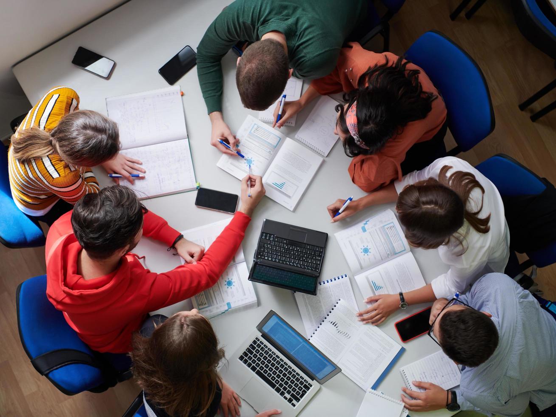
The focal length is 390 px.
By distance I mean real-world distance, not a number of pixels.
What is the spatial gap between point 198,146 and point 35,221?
2.44 feet

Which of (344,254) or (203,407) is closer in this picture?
(203,407)

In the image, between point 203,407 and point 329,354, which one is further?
point 329,354

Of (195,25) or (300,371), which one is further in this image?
(195,25)

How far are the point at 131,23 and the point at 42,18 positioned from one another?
350mm

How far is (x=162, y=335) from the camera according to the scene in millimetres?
1226

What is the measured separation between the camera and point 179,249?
1546mm

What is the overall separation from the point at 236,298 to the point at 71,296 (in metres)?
0.58

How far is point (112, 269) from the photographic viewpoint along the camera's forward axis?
4.35ft

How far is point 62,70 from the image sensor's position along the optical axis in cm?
170

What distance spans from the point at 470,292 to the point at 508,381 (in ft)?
1.06

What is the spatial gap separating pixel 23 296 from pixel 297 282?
97cm

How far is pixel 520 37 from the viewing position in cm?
263

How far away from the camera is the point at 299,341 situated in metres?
1.51

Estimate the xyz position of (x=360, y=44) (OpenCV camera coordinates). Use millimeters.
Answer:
(390, -775, 1874)

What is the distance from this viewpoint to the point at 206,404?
1.28 meters

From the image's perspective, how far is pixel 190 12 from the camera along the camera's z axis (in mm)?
1788

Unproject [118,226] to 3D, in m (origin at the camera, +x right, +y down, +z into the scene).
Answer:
(-0.49, 0.06, 1.21)

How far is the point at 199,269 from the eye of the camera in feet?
4.80

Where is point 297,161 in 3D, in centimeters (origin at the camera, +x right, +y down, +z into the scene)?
(8, -20, 167)
